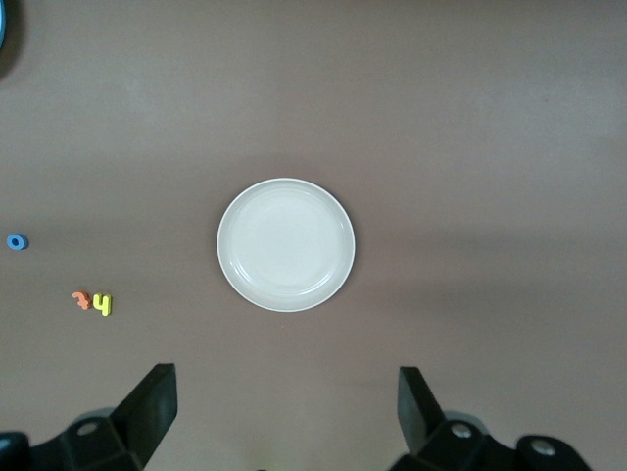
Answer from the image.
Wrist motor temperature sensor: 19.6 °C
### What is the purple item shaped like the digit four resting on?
It is yellow, resting on the flat surface.

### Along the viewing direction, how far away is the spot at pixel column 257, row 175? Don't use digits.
fifty-five centimetres

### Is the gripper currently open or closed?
The gripper is open.

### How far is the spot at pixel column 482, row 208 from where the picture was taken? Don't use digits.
fifty-six centimetres

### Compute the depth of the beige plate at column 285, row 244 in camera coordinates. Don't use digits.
fifty-seven centimetres

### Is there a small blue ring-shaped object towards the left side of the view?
Yes, a small blue ring-shaped object is on the left.

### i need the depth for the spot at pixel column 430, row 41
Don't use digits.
fifty-one centimetres

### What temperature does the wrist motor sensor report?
The wrist motor sensor reports 19.6 °C.

